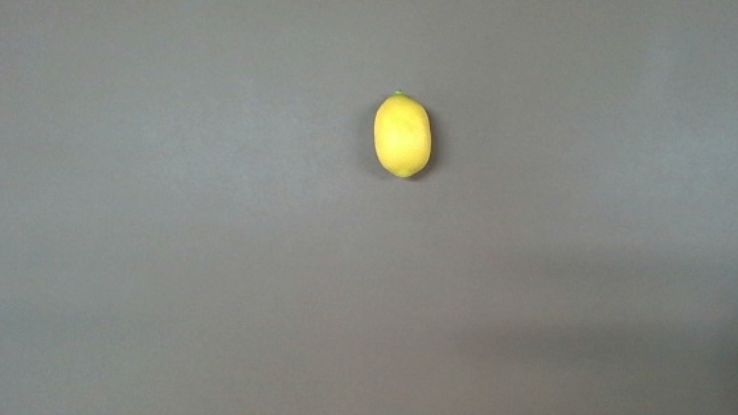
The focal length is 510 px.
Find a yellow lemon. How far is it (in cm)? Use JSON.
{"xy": [402, 124], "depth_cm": 53.0}
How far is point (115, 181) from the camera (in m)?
0.600
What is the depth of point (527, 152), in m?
0.586
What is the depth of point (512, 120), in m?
0.581
